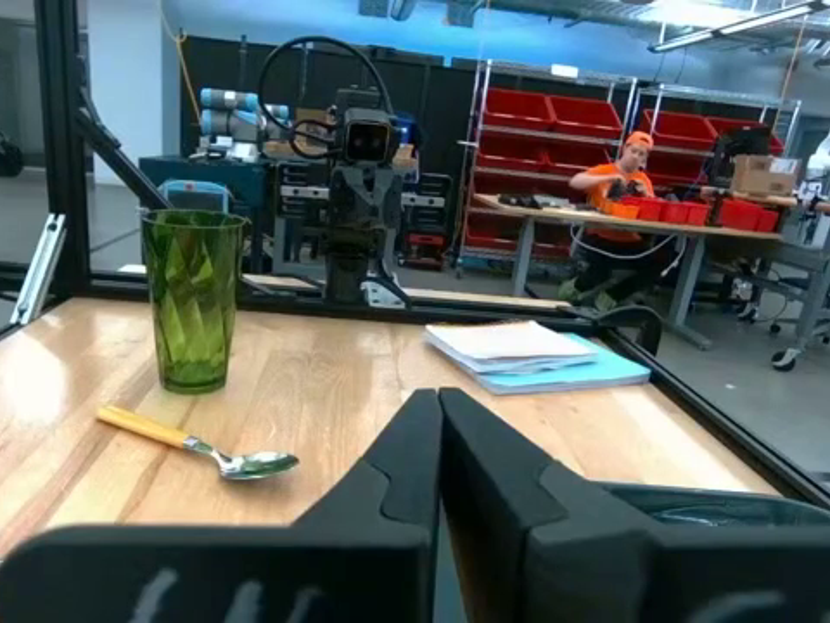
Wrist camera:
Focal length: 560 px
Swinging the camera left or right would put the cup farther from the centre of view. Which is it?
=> right
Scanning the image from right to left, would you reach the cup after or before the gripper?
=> after
